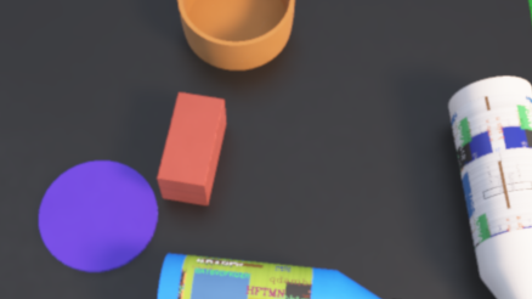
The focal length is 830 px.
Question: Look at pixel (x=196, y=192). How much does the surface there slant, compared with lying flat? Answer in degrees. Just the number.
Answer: 90

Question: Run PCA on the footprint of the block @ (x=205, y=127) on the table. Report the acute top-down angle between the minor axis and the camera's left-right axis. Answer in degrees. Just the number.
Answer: 10

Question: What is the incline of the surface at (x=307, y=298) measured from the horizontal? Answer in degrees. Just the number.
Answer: 3

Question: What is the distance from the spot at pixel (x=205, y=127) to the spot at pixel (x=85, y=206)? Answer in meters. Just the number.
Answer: 0.125

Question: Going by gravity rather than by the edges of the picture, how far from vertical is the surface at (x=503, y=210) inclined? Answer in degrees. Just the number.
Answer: 59

